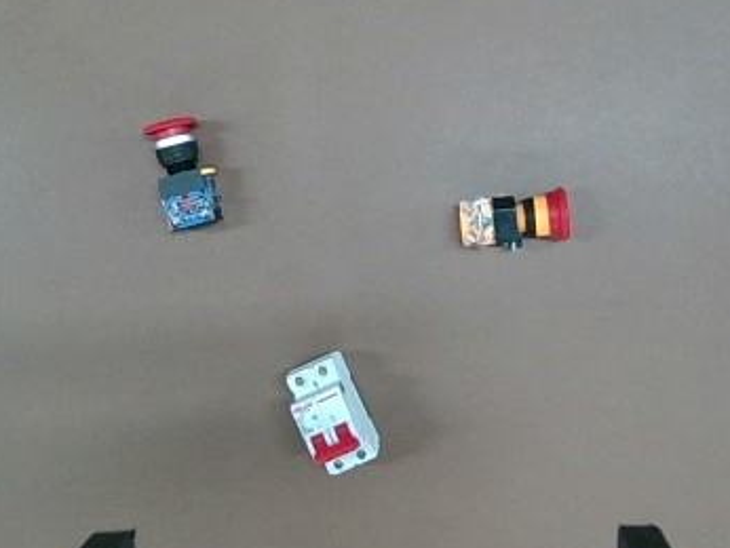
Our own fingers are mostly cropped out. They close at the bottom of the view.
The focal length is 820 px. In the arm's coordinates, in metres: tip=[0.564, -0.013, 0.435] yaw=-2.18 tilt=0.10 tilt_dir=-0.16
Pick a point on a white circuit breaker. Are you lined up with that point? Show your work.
White circuit breaker: at (338, 433)
Spot straight below the gripper: (437, 312)
Gap right in the image ≈ -0.064 m
Gap up in the image ≈ -0.073 m
Image right, in the arm's axes = (cos(yaw), sin(yaw)) = (cos(-2.18), sin(-2.18)) = (-0.572, -0.820)
Image up, in the arm's axes = (-sin(yaw), cos(yaw)) = (0.820, -0.572)
Move = gap right × image right + gap up × image up = -0.064 × (-0.572, -0.820) + (-0.073) × (0.820, -0.572) = (-0.023, 0.094) m
New position = tip + move = (0.564, -0.013) + (-0.023, 0.094) = (0.541, 0.081) m
Length of the move = √((-0.023)² + 0.094²) = 0.097 m
Lined up (within 0.02 m)? 0.097 ≥ 0.02, so no
